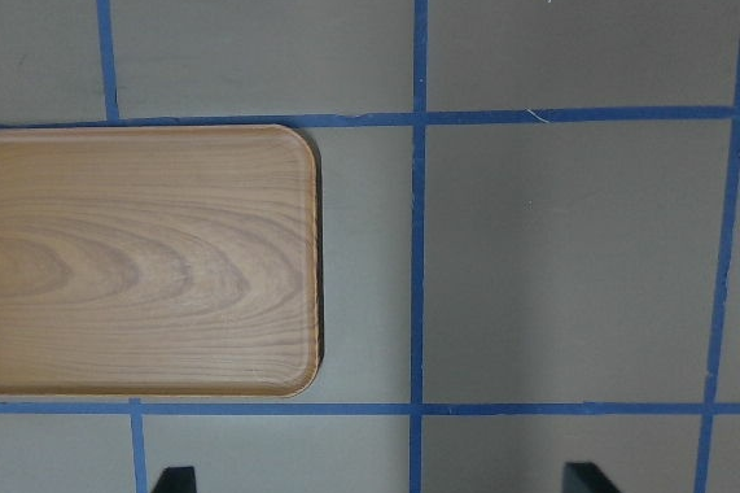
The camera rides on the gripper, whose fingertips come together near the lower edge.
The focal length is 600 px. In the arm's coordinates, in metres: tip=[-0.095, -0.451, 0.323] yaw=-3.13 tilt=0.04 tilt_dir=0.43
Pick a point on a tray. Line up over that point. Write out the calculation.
Tray: pixel (125, 261)
Going straight down, the gripper lands at: (363, 280)
Offset right in the image ~ -0.198 m
Offset up in the image ~ 0.018 m
Image right, in the arm's axes = (cos(yaw), sin(yaw)) = (cos(-3.13), sin(-3.13)) = (-1.000, -0.012)
Image up, in the arm's axes = (-sin(yaw), cos(yaw)) = (0.012, -1.000)
Move = offset right * image right + offset up * image up = -0.198 * (-1.000, -0.012) + 0.018 * (0.012, -1.000) = (0.198, -0.016) m
New position = tip + move = (-0.095, -0.451) + (0.198, -0.016) = (0.103, -0.467) m
Distance to move = sqrt(0.198**2 + (-0.016)**2) = 0.199 m
Lined up already (within 0.02 m)? 0.199 >= 0.02, so no
